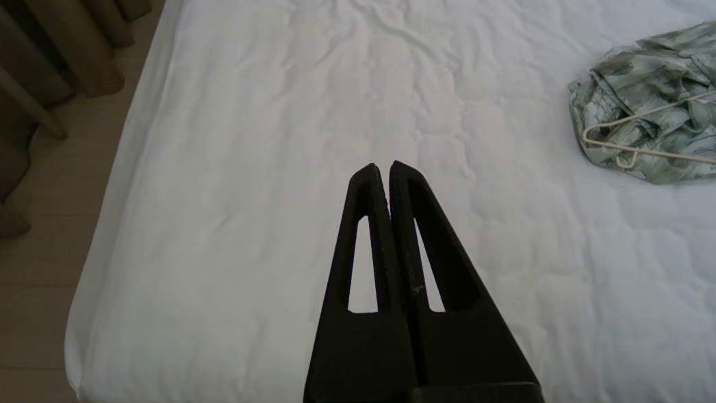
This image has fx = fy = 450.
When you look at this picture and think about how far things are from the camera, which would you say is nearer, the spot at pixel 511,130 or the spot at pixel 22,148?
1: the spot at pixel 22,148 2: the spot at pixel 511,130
2
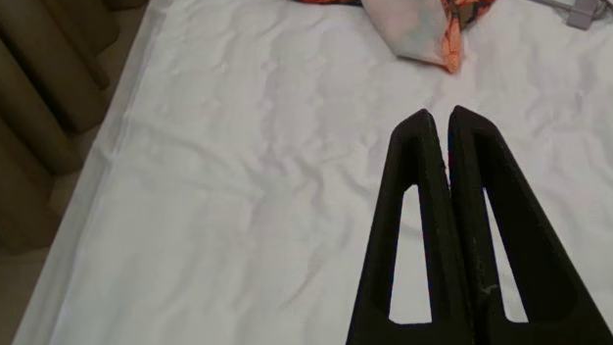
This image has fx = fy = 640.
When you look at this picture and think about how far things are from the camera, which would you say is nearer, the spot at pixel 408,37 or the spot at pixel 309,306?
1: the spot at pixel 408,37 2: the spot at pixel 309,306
2
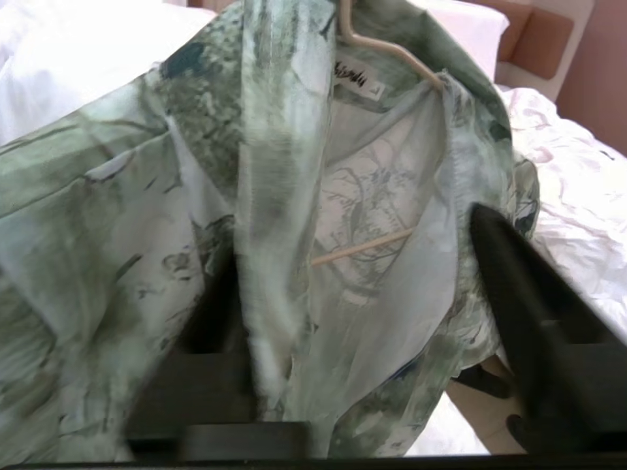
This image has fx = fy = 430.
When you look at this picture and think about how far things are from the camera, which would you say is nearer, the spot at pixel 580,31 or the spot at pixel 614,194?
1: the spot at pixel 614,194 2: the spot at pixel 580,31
1
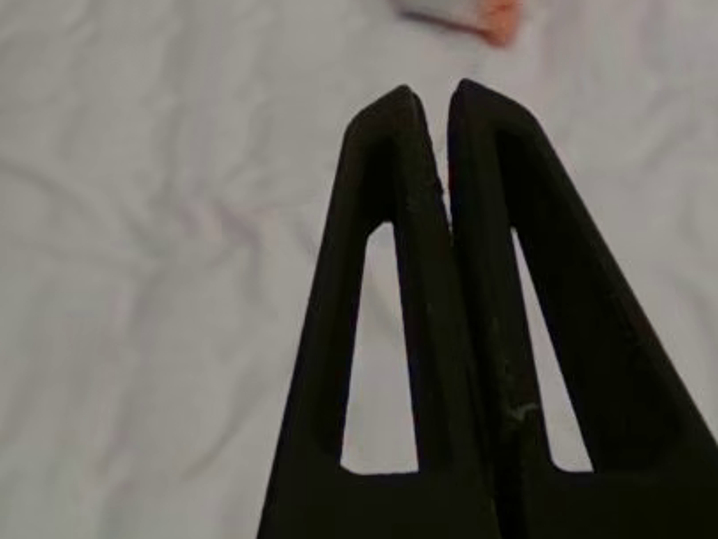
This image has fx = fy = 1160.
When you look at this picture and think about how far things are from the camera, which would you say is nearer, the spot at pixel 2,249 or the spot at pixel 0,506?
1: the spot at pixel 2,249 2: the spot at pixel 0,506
2
